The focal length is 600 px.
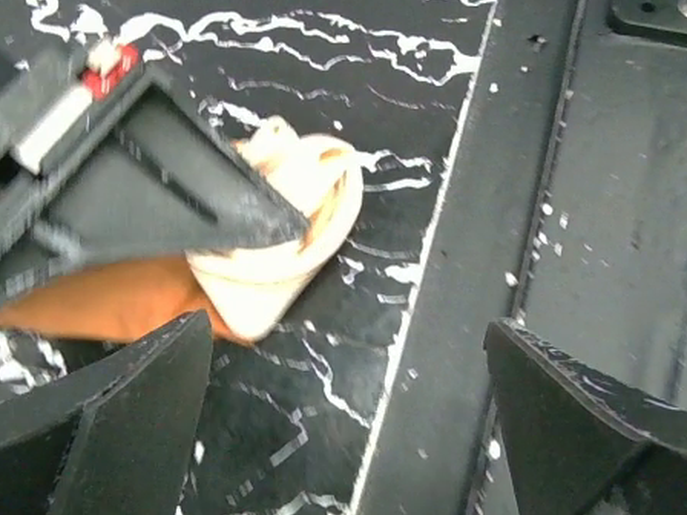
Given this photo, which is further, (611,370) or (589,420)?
(611,370)

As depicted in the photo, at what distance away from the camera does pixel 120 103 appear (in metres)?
0.187

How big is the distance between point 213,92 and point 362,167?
8.4 centimetres

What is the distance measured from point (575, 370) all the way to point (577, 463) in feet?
0.072

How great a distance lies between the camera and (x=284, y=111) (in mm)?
279

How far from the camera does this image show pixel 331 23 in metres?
0.292

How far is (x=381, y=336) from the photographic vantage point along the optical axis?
0.240 metres

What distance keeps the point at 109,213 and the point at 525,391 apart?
0.141 meters

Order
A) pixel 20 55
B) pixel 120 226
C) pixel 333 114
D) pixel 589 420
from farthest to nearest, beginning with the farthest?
pixel 20 55, pixel 333 114, pixel 120 226, pixel 589 420

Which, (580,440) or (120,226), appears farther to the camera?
(120,226)

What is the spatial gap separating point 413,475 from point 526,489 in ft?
0.372

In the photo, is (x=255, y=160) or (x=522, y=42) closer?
(x=255, y=160)

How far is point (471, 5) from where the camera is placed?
0.286 meters

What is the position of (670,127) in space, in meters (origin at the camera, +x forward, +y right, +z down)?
(0.249, 0.139, -0.055)

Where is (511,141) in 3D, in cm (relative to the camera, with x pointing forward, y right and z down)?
(27.8, 7.9, -5.4)

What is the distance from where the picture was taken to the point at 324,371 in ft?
0.782

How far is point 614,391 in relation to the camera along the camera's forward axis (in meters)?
0.097

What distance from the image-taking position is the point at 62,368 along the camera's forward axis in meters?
0.253

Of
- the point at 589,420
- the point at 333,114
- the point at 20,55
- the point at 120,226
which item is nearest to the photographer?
the point at 589,420

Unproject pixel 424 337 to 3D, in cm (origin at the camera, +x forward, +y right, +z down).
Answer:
(24.4, 3.3, 3.3)

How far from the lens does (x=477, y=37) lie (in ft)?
0.916

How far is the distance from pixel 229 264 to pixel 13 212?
7.3 cm

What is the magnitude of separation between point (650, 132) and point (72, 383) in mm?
243
